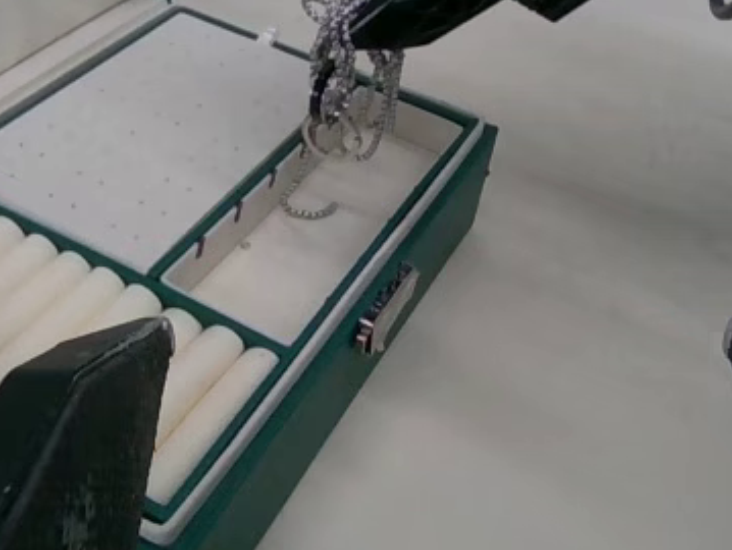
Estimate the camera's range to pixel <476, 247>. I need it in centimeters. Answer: 37.1 cm
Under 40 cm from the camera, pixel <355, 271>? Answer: yes
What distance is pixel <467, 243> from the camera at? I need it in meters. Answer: 0.373 m
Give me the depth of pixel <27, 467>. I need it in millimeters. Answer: 64 mm
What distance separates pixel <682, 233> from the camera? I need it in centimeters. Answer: 39.1 cm
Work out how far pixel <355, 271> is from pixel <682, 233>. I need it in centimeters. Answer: 20.2 cm
